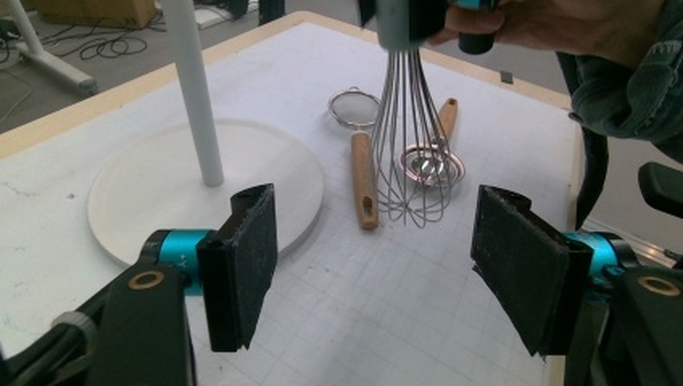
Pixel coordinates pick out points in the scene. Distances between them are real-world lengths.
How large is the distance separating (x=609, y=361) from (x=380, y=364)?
0.645 feet

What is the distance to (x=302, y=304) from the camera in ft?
0.87

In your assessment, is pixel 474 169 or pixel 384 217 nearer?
pixel 384 217

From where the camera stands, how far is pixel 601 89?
261 millimetres

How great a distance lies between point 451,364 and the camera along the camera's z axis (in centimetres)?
24.4

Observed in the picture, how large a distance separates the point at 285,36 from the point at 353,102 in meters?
0.24

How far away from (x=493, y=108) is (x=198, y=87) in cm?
42.6

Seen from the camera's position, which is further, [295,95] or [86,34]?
[86,34]

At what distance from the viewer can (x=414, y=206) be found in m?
0.35

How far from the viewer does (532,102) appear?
1.795 feet

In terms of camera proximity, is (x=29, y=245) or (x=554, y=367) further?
(x=29, y=245)

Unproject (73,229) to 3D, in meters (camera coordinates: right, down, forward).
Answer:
(-0.223, 0.031, 0.289)

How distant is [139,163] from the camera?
33.6 cm

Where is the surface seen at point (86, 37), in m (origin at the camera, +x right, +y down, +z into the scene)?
(-1.343, -0.817, 1.829)

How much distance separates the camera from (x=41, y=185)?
31.7 cm

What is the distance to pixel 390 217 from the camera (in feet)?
1.11

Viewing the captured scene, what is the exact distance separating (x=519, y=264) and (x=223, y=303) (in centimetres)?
6.7
